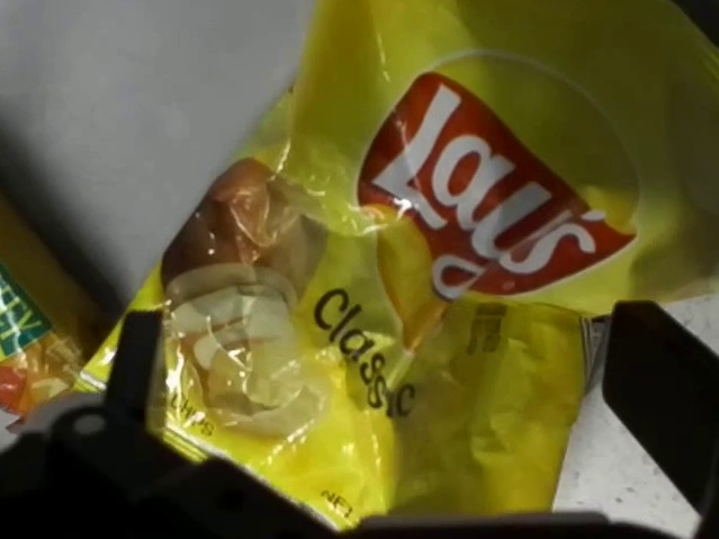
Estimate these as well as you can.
Locate any bag with one point. Answer "null" if you can't see it. column 473, row 379
I want the one farther from the camera, point column 17, row 286 or point column 470, row 200. point column 17, row 286
What's the straight distance from point column 225, row 474 over to point column 590, row 114? Measure in mm. A rough figure will do. Number only. 104
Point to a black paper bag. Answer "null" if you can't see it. null
